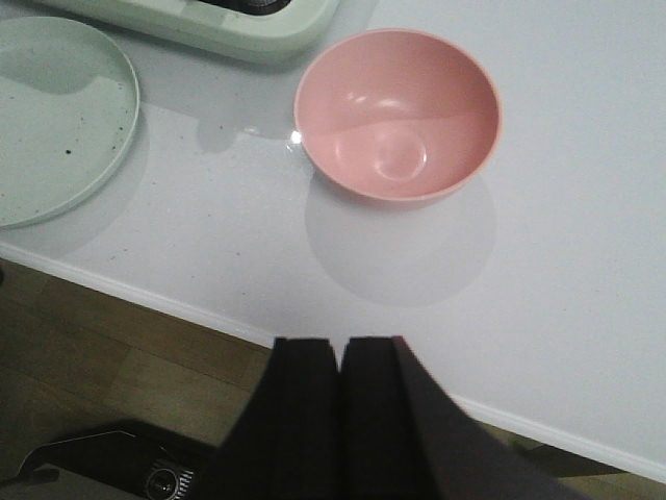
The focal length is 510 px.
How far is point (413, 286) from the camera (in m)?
0.350
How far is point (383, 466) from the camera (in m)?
0.074
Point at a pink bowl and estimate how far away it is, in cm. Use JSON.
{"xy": [396, 109], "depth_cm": 37.9}
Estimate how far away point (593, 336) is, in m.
0.338
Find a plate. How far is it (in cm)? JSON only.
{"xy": [68, 80], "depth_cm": 40.6}
